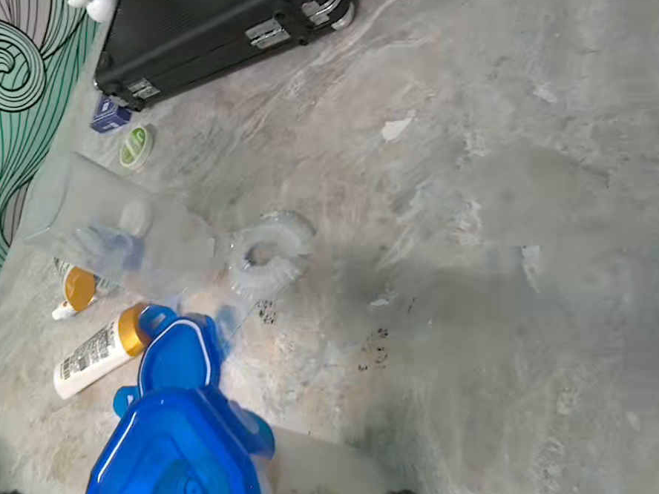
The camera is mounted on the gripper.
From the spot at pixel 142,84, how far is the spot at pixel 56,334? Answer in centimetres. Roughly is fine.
27 centimetres
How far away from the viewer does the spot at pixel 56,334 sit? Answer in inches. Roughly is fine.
19 inches
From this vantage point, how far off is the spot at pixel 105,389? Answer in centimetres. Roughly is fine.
42 centimetres
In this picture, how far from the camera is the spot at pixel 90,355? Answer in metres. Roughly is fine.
0.41 metres
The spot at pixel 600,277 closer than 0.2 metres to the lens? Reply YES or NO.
NO
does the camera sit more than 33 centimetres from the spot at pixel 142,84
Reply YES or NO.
YES
